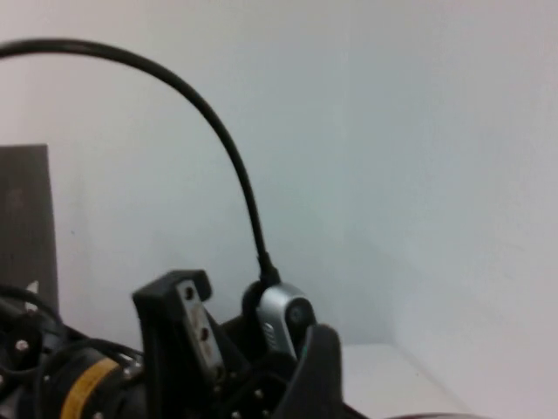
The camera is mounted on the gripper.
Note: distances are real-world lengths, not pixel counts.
Distance (pixel (x=112, y=213), pixel (x=433, y=337)): 593 mm
farther of pixel (x=473, y=143) and pixel (x=112, y=213): Pixel (x=112, y=213)
Distance (pixel (x=424, y=241), pixel (x=473, y=143)): 192 mm
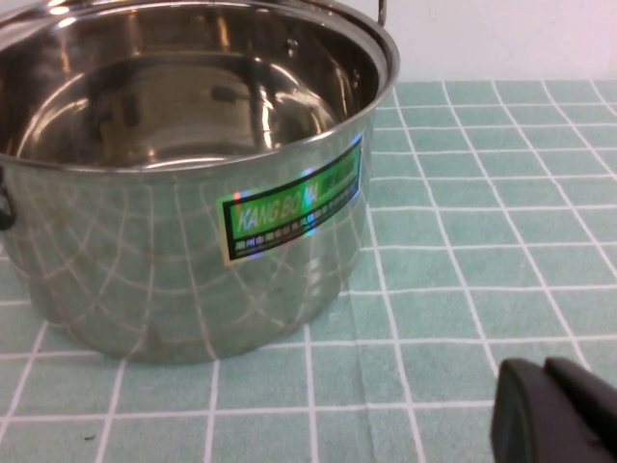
Distance (pixel (x=315, y=335), pixel (x=545, y=250)): 164 mm
farther of pixel (x=315, y=335) and pixel (x=545, y=250): Pixel (x=545, y=250)
Distance (pixel (x=356, y=179), pixel (x=446, y=140)): 218 mm
